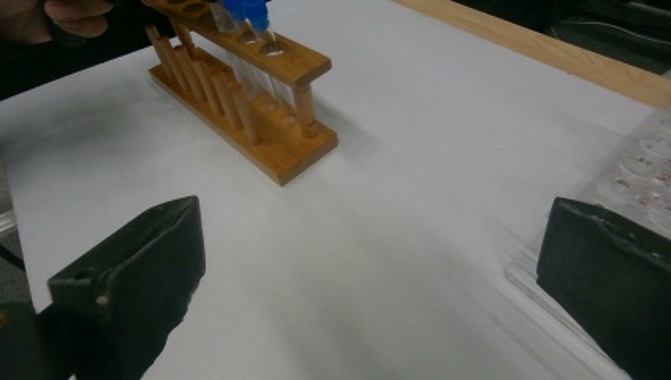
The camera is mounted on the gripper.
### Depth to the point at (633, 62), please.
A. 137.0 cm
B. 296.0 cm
A. 137.0 cm

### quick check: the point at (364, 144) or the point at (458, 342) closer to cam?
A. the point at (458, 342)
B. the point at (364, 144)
A. the point at (458, 342)

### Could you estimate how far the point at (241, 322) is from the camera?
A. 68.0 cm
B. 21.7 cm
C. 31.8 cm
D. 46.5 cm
B. 21.7 cm

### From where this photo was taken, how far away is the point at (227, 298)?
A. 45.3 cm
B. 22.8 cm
B. 22.8 cm

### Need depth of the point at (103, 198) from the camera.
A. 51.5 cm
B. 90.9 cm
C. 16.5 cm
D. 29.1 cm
D. 29.1 cm

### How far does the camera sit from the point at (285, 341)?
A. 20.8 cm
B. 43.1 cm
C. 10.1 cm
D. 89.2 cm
A. 20.8 cm

